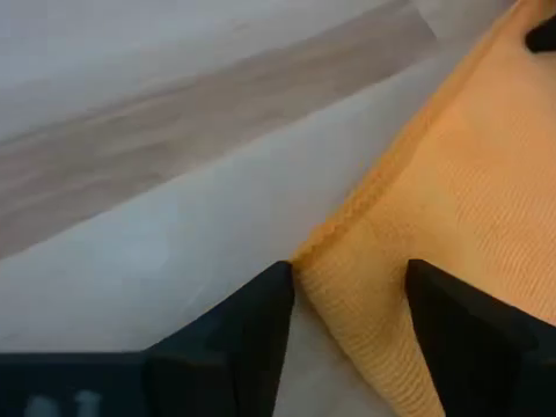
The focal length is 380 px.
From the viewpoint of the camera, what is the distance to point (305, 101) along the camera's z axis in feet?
0.370

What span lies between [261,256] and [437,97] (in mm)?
82

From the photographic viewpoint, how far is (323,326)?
102mm

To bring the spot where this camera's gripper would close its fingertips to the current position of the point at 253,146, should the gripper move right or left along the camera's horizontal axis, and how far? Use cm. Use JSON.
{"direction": "left", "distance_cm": 2.6}

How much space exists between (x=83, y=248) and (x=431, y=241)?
3.77 inches

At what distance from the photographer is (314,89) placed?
0.114 m

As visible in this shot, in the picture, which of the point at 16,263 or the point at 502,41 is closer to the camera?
the point at 16,263

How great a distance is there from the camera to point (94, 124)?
3.86 inches

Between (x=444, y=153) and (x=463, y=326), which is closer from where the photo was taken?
(x=463, y=326)

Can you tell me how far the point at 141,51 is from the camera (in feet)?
0.346

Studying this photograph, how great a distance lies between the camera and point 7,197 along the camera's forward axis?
9.0cm

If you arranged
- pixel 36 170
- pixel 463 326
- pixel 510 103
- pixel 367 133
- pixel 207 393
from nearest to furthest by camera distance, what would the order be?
pixel 207 393 → pixel 463 326 → pixel 36 170 → pixel 367 133 → pixel 510 103

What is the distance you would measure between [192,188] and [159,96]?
2.7cm

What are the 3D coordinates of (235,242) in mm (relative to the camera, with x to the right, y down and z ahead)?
(-11, 9, 98)

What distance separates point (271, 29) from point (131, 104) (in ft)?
0.158

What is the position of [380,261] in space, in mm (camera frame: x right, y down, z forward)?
(30, 16, 108)

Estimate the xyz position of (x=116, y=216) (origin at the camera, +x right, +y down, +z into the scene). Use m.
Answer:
(-0.039, 0.002, 0.094)

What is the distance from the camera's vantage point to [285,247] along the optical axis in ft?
0.331

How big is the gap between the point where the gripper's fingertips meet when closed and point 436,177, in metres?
0.046

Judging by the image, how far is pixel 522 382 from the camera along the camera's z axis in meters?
0.053

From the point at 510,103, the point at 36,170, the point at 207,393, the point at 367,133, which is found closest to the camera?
the point at 207,393

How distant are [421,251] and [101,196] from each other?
0.090 m

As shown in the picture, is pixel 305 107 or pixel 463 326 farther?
pixel 305 107

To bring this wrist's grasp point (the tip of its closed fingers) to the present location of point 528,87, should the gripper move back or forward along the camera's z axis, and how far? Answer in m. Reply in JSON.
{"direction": "forward", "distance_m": 0.031}

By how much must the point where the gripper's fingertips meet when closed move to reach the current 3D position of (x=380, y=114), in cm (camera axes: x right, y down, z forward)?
(1.3, -5.0, 1.0)

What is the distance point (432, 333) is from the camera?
0.273 ft

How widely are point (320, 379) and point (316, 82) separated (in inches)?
3.38
